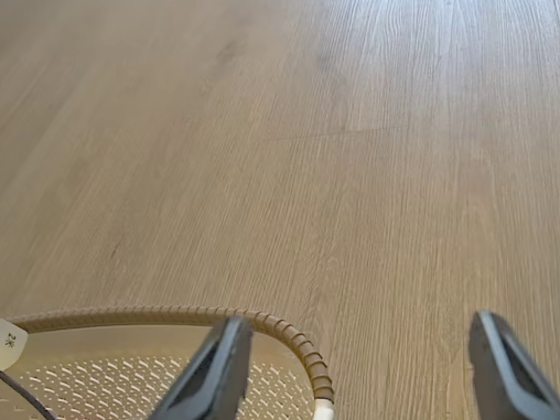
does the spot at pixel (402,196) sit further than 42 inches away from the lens no
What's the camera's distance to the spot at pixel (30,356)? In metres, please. about 0.363 metres
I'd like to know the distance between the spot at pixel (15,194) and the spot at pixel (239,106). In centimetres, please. about 32.4 centimetres
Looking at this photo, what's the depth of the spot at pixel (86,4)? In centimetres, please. about 115.8 centimetres
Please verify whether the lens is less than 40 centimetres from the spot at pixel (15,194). no
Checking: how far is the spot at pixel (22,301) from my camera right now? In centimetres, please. about 63.7 centimetres
